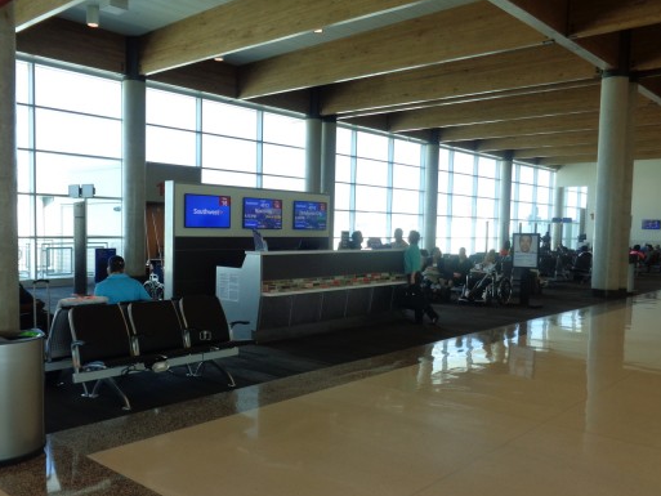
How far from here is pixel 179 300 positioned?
20.6 ft

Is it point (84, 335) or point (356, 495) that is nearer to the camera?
point (356, 495)

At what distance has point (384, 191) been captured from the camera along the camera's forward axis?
27169 mm

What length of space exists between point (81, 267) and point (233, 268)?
4.40 meters

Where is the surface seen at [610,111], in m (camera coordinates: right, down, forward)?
(6.97, -3.40, 15.51)

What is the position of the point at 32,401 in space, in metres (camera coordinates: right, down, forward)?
(-2.03, 1.04, 4.03)

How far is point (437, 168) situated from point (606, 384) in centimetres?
2229

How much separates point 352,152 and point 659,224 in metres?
23.3

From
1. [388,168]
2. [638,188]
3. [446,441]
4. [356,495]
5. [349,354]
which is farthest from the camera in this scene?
[638,188]

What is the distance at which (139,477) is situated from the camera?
3744mm

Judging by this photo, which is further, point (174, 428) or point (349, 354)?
point (349, 354)

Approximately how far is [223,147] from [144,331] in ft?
49.5

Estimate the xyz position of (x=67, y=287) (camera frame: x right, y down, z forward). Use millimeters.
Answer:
(-7889, 1197, 17890)

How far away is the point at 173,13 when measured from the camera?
560 inches

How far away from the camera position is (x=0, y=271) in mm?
4808

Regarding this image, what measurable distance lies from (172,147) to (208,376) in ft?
43.9

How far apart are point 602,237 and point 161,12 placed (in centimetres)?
1212

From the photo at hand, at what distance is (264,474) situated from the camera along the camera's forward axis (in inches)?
150

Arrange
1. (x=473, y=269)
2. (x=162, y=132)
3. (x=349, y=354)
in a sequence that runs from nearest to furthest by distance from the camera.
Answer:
1. (x=349, y=354)
2. (x=473, y=269)
3. (x=162, y=132)

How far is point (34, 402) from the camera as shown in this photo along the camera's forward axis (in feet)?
13.3

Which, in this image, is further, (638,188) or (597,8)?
(638,188)

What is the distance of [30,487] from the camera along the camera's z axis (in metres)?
3.56

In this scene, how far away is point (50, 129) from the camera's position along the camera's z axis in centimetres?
1619
